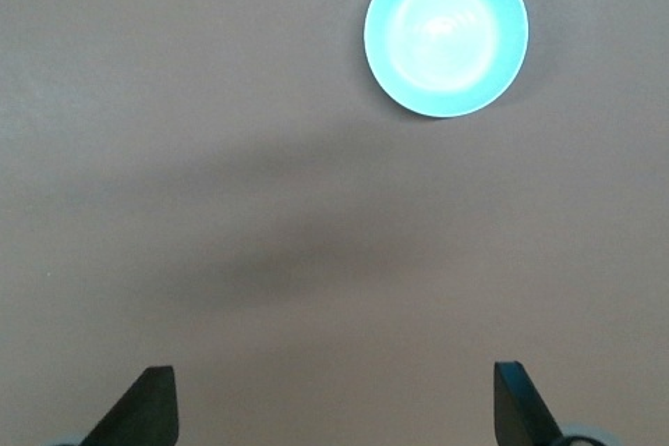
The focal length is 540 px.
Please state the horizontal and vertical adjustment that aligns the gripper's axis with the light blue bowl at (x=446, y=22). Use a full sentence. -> For the TCP to aim directly at the light blue bowl at (x=446, y=22), the required in-plane correction is 73 mm to the right and 150 mm up.
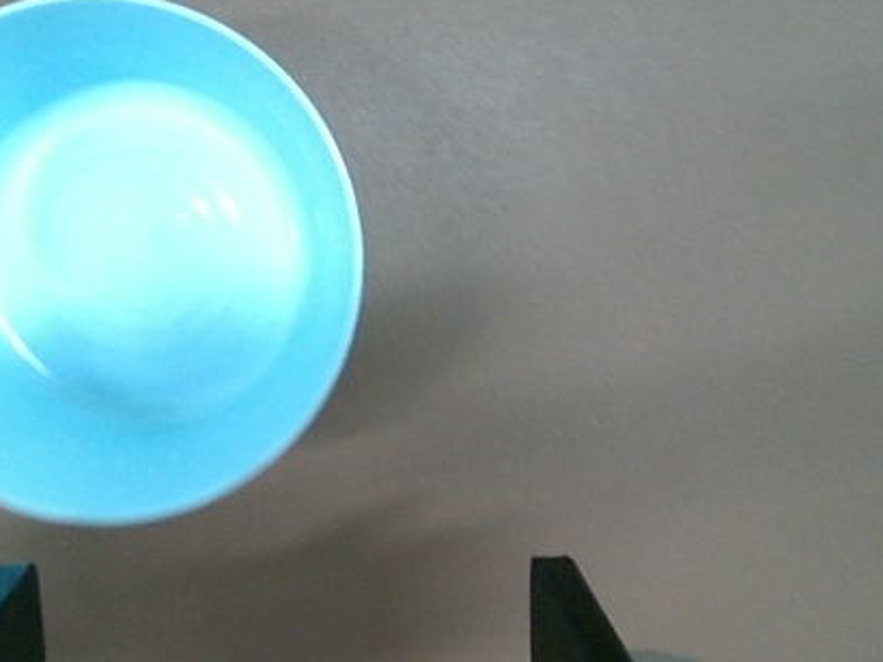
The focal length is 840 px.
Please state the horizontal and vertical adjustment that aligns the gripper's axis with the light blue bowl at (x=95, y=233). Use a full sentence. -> For the TCP to aim directly at the light blue bowl at (x=95, y=233), the required in-plane correction is 58 mm to the left and 66 mm up.
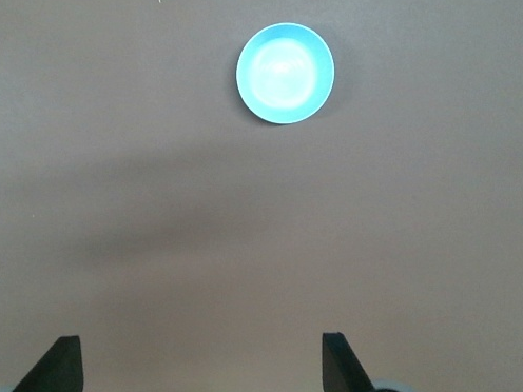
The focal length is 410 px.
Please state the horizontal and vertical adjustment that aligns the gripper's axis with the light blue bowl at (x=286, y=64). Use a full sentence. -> For the TCP to aim directly at the light blue bowl at (x=286, y=64), the required in-plane correction is 88 mm to the right and 182 mm up.
